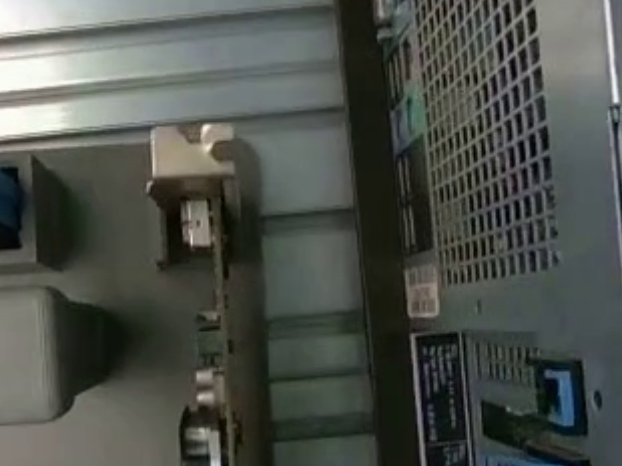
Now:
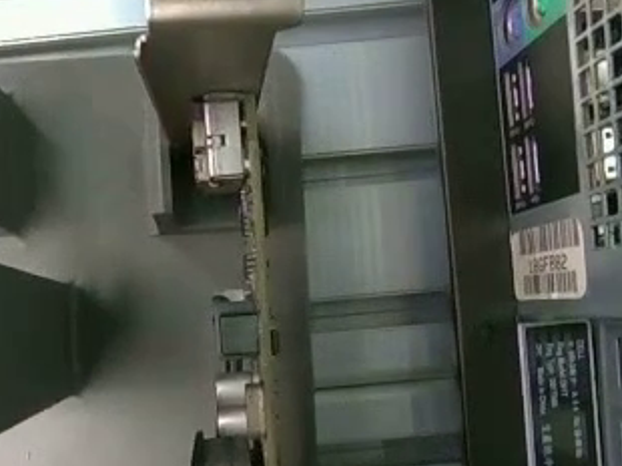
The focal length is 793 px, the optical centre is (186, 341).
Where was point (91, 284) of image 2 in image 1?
[110, 306]
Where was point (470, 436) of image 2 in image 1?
[377, 414]
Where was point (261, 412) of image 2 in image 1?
[223, 390]
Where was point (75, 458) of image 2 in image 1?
[99, 430]
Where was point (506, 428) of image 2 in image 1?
[403, 407]
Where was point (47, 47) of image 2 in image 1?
[78, 136]
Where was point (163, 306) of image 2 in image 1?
[162, 321]
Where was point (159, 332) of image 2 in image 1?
[159, 340]
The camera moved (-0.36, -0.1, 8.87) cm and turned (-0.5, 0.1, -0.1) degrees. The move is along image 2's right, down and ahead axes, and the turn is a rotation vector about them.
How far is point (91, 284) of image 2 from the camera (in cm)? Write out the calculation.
Same point in image 1: (110, 306)
Lens distortion: small
Without the rotation = (110, 306) rotated by (0.5, -0.1, 0.1) degrees = (109, 299)
Parallax in x = 109 - 91 = 18 px
Pixels from centre = 109 - 186 = -77 px
Depth = (focal length * move right - pixels from centre * move ahead) / parallax = (793 * (-0.36) - (-77) * 8.87) / 18 = (-285.48 - (-682.99)) / 18 = 397.51 / 18 = 22.1 cm
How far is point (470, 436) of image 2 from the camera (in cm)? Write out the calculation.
Same point in image 1: (377, 414)
Lens distortion: small
Without the rotation = (377, 414) rotated by (0.5, -0.1, 0.1) degrees = (375, 407)
Parallax in x = 375 - 470 = -95 px
Pixels from centre = 375 - 186 = 189 px
Depth = (focal length * move right - pixels from centre * move ahead) / parallax = (793 * (-0.36) - 189 * 8.87) / (-95) = (-285.48 - 1676.43) / (-95) = -1961.91 / (-95) = 20.7 cm
